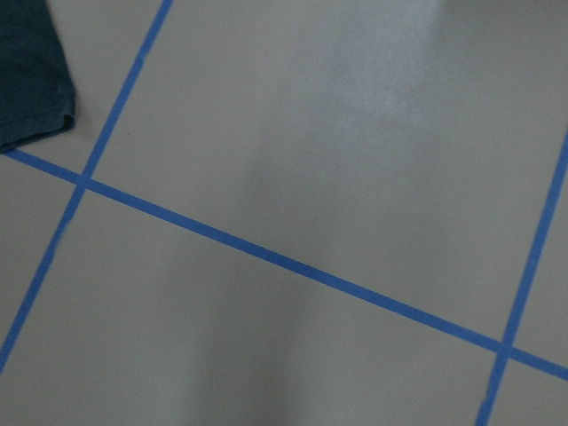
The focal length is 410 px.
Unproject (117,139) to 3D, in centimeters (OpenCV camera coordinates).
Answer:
(-15.7, -6.7, 38.4)

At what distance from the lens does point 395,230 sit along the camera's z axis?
36.6cm

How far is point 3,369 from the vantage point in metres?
0.36

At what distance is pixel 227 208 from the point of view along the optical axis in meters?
0.37

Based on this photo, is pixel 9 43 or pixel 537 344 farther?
pixel 9 43

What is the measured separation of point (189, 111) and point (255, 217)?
119mm

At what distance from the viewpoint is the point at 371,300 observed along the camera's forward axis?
358 mm

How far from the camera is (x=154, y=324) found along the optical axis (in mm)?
361

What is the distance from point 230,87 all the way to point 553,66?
303mm

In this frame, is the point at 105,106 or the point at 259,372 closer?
the point at 259,372

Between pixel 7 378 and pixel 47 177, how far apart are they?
0.18 metres

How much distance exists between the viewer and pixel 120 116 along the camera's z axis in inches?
15.23

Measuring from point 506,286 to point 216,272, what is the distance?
0.25 m

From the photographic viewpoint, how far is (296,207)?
0.37 meters

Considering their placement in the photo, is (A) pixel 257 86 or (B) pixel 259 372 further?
(A) pixel 257 86

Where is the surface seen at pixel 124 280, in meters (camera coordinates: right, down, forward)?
(-0.143, 0.061, 0.366)

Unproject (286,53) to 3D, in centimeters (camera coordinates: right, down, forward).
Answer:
(0.1, -15.0, 39.0)

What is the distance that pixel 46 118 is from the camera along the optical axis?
1.265 feet

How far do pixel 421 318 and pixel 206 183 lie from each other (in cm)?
22.5

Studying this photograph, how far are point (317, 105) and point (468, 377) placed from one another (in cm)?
27.4

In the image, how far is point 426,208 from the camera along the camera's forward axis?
1.205 ft
